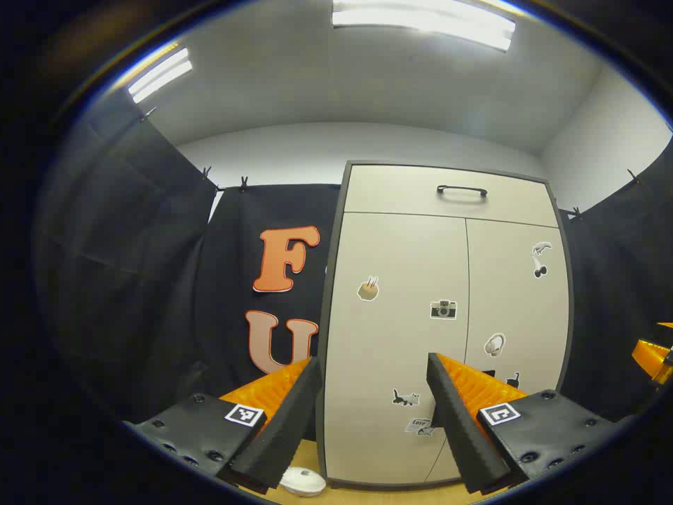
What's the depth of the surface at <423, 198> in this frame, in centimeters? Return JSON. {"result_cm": 45.5}
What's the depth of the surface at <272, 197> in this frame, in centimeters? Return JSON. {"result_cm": 111.0}
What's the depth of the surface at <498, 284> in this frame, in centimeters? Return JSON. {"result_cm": 35.4}
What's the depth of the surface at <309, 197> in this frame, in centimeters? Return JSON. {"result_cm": 107.6}
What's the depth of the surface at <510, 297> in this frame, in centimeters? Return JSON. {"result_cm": 34.0}
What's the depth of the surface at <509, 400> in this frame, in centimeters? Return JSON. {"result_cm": 5.7}
